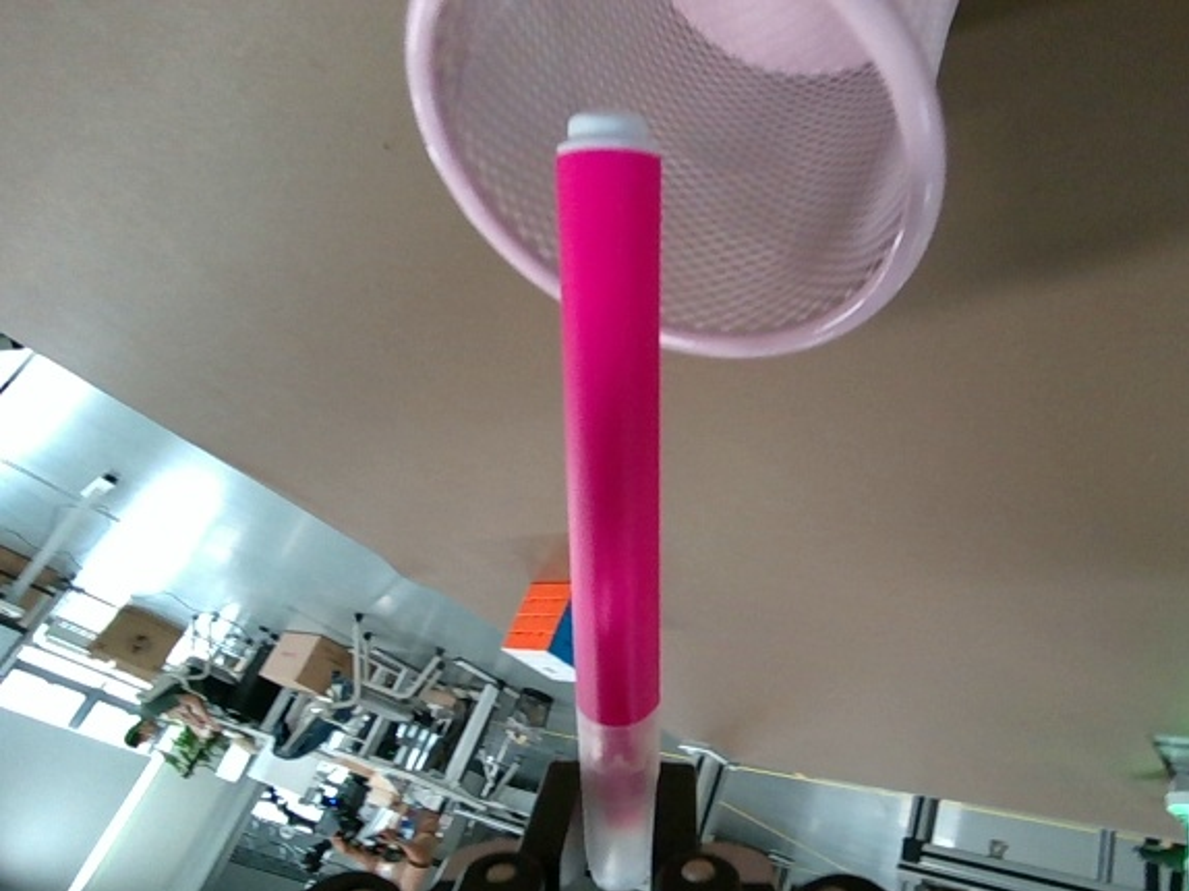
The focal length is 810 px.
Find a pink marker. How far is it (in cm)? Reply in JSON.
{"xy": [610, 170], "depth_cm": 9.5}
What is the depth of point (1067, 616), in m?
0.407
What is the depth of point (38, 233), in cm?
41.6
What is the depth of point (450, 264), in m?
0.326
